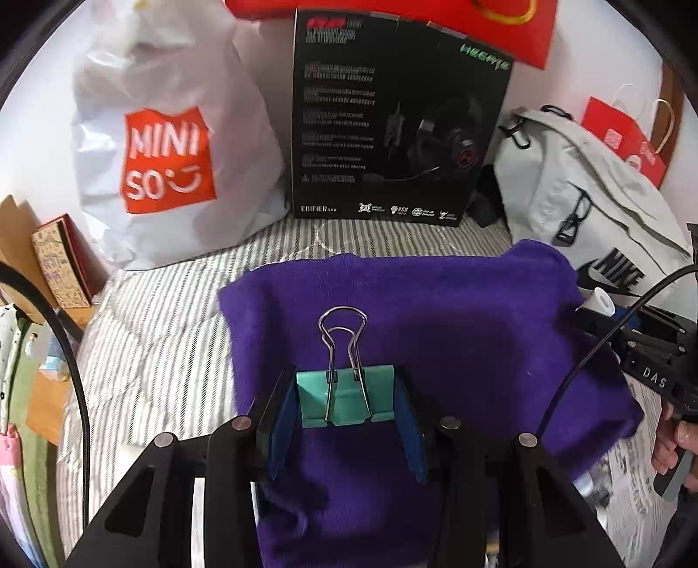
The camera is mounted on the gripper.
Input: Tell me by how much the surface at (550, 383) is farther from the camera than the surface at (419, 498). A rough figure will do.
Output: The surface at (550, 383) is 0.05 m farther back.
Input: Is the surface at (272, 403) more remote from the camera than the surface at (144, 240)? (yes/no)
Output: No.
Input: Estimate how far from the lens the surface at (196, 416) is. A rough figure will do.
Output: The camera is 0.16 m from the surface at (196, 416).
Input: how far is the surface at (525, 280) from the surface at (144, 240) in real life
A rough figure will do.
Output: Around 0.38 m, point to point.
